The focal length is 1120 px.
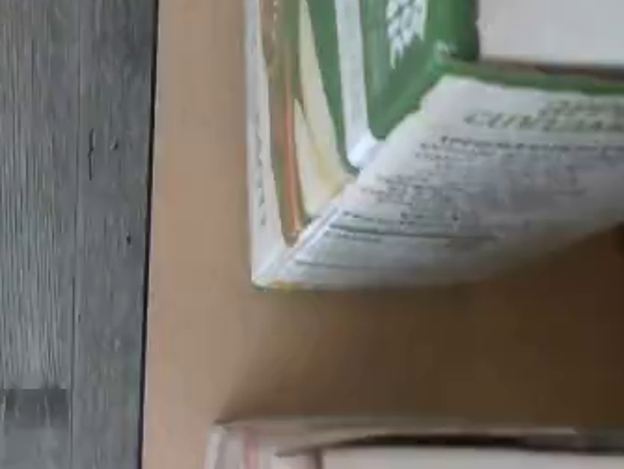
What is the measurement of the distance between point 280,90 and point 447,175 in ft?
0.245

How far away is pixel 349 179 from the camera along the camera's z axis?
176mm

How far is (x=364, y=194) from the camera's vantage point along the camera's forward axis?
182mm

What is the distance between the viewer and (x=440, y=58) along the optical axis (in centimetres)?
12.2

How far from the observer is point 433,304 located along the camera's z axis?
1.054 ft

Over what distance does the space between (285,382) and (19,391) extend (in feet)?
0.381

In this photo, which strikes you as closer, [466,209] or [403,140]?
[403,140]

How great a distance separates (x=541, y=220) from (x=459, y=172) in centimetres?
4.8

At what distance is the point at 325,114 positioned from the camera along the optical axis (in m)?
0.184

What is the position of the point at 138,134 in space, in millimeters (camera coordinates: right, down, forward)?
(-62, -36, 402)

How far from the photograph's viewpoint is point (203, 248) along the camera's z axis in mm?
318

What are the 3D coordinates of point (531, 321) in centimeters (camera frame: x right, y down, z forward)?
(6.3, 2.5, 32.4)

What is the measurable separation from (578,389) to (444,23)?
0.219 m

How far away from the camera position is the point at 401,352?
31.8 cm

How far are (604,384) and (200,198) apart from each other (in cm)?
12.6

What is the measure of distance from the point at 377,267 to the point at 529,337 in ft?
0.247

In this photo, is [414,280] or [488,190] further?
[414,280]

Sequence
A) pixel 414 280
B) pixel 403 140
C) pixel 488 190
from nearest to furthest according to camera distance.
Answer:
pixel 403 140, pixel 488 190, pixel 414 280

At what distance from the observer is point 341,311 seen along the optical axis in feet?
1.043

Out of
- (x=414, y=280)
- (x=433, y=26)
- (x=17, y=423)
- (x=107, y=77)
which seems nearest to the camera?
(x=433, y=26)

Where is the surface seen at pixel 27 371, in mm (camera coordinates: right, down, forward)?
(-99, 47, 382)

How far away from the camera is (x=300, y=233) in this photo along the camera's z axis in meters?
0.227

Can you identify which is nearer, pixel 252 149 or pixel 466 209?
pixel 466 209
